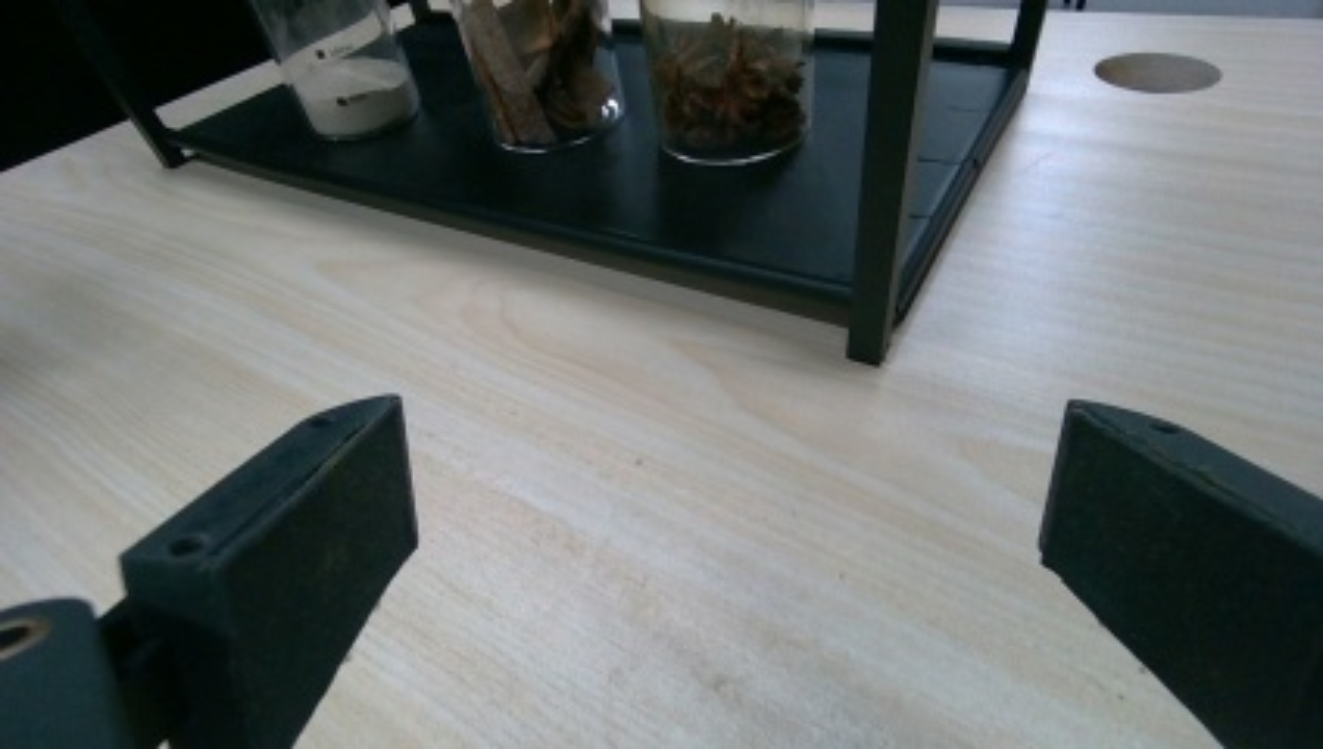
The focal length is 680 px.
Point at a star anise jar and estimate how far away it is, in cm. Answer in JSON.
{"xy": [728, 48], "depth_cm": 24.0}
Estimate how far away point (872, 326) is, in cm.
18.4
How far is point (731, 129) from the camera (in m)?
0.258
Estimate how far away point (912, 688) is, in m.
0.130
